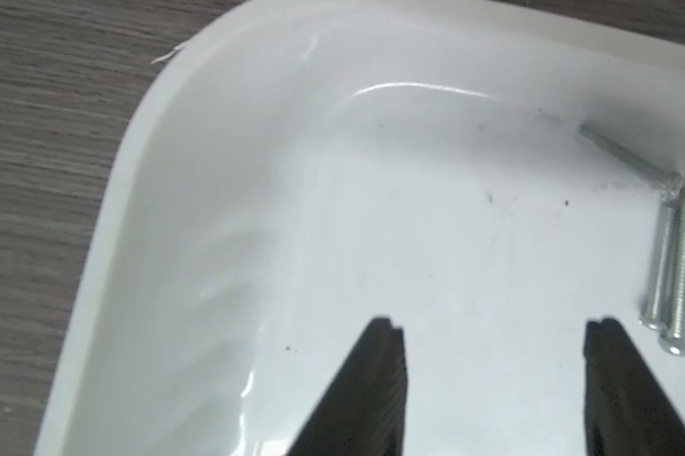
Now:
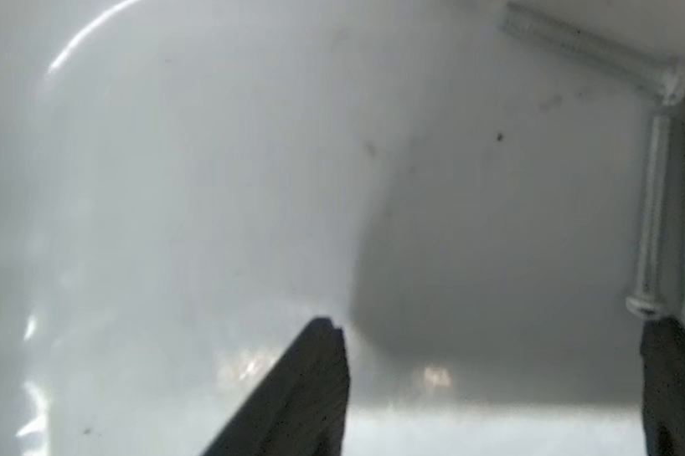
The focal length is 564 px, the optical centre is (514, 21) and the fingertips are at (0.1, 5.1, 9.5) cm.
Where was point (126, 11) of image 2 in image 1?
[367, 93]
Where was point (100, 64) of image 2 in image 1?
[346, 120]
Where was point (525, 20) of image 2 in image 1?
[591, 137]
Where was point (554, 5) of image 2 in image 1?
[609, 129]
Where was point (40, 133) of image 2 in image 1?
[305, 155]
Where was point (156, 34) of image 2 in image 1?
[379, 109]
